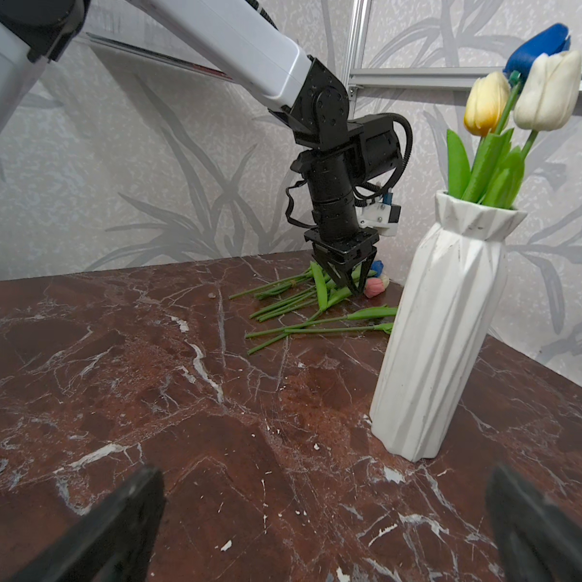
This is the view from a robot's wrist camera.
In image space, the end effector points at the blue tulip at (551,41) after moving up.
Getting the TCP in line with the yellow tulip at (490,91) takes 13.7 centimetres right and 10.5 centimetres up.
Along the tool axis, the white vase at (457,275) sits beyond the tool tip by 18.1 centimetres.
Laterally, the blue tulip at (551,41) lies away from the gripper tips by 16.0 centimetres right.
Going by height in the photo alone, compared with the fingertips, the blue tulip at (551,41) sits higher.
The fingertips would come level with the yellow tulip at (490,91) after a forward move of 23.5 centimetres.
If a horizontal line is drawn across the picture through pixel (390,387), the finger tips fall below it.
